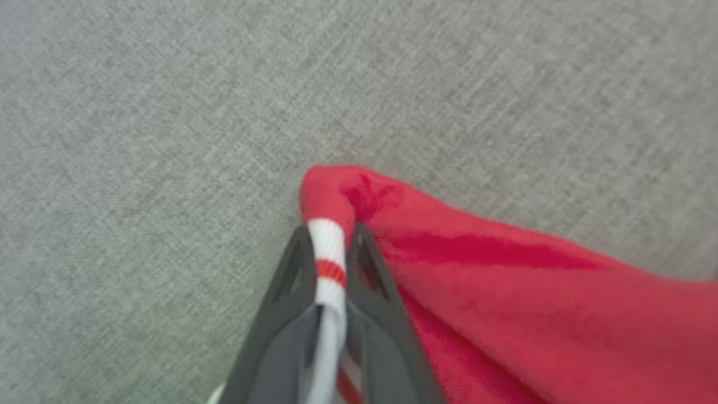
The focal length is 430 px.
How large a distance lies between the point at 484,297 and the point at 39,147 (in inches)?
4.63

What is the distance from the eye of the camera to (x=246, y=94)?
102mm

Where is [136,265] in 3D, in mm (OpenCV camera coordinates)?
(-53, 15, 97)

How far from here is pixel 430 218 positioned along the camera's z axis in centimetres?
9.2

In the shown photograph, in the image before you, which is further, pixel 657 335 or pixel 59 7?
pixel 59 7

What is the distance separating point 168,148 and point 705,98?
0.383 ft

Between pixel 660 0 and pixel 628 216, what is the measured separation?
0.047m

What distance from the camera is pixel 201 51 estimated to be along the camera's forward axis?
106mm

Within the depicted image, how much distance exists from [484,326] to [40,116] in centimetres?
12.5

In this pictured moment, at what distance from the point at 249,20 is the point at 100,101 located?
0.045 m

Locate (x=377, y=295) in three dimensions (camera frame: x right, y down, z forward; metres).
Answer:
(0.003, 0.017, 0.080)

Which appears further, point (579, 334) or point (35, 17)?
point (35, 17)

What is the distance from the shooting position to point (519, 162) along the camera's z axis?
0.304 ft

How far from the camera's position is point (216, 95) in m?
0.103

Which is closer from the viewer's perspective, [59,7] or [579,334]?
[579,334]

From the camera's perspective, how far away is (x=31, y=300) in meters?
0.099

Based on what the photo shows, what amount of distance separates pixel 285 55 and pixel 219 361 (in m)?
0.073

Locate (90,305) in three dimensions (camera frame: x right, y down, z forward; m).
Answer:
(-0.065, 0.025, 0.097)

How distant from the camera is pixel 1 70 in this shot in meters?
0.117

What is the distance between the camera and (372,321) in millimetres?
74

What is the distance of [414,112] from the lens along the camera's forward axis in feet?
0.317
